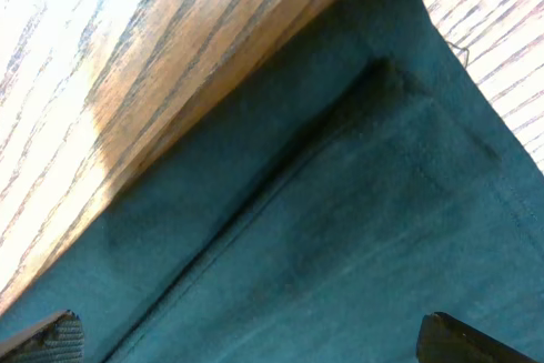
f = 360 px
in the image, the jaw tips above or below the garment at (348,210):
Below.
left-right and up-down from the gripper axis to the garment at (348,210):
0.04 metres right and 0.00 metres up.
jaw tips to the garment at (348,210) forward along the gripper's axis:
0.07 metres.
